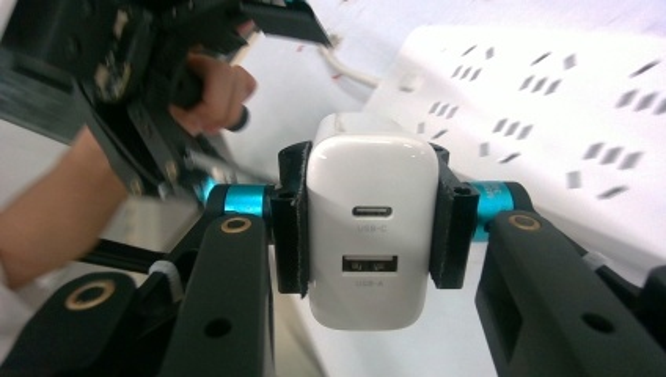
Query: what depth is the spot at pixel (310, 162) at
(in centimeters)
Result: approximately 9.1 centimetres
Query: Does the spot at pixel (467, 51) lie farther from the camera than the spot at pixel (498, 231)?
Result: yes
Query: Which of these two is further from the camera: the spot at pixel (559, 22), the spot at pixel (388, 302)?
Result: the spot at pixel (559, 22)
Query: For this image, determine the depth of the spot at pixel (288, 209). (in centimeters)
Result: approximately 8.5 centimetres
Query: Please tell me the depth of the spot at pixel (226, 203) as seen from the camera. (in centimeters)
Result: approximately 9.2 centimetres
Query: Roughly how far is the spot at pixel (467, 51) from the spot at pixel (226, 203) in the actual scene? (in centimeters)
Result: approximately 17.6 centimetres
